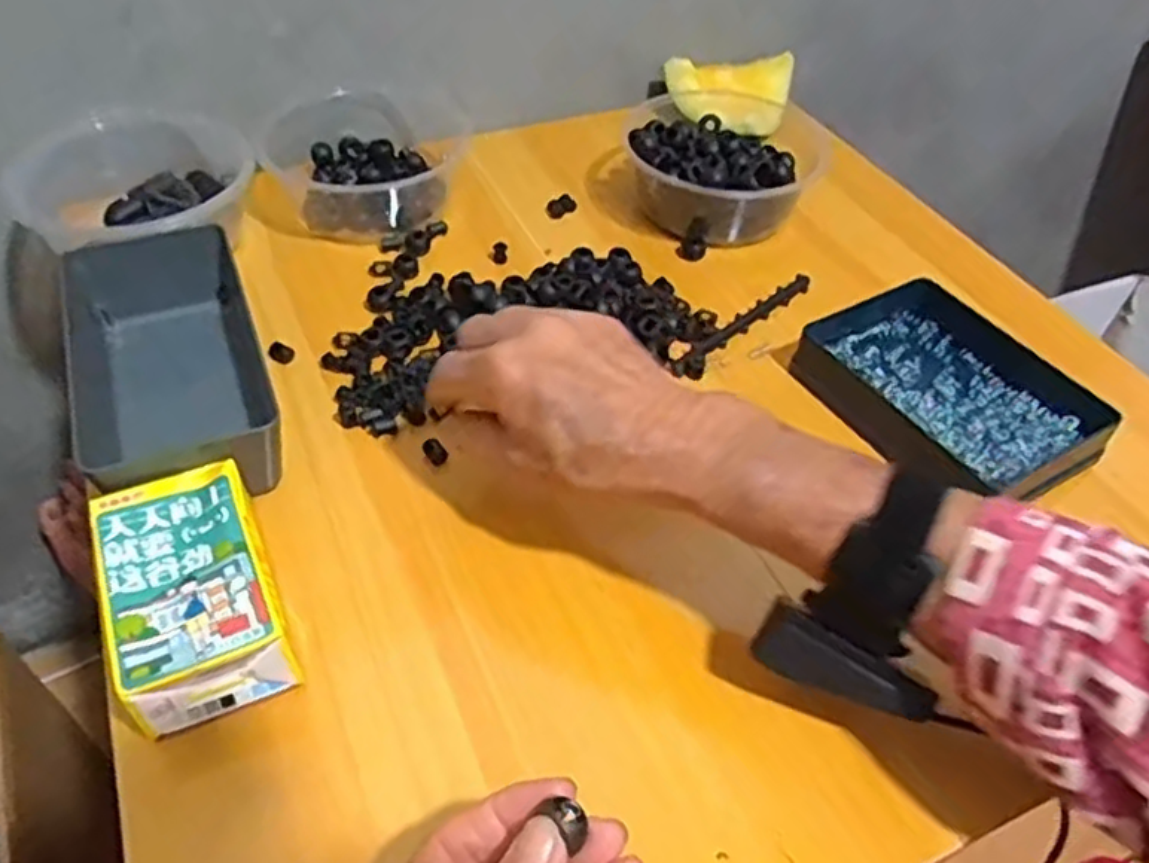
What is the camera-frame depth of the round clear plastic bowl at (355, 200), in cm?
63.1
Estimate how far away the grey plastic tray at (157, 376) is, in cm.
47.5
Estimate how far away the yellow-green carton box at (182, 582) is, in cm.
38.2
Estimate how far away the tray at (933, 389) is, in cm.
50.6
